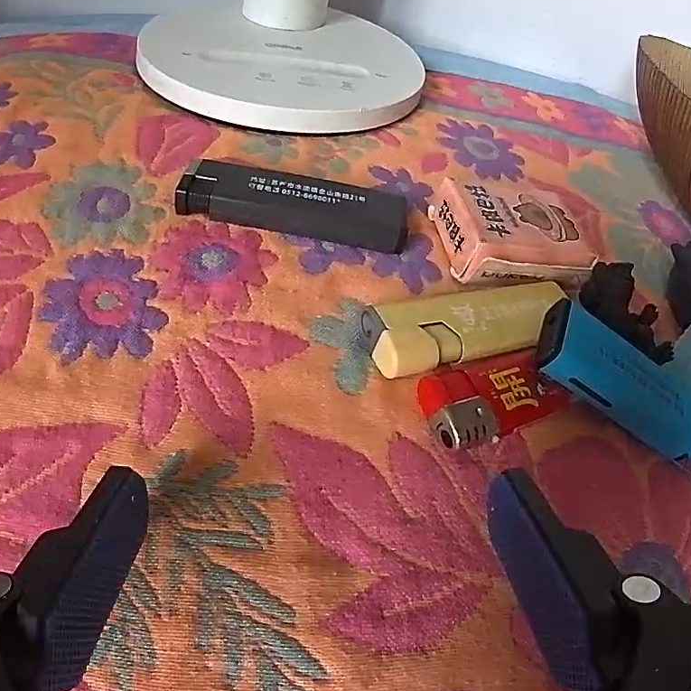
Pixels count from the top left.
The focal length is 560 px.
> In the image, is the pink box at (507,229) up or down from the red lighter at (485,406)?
up
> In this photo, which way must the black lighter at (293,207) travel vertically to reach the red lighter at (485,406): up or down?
down
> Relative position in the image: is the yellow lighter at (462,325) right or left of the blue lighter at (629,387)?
left
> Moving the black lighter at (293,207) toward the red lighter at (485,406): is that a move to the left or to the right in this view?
right
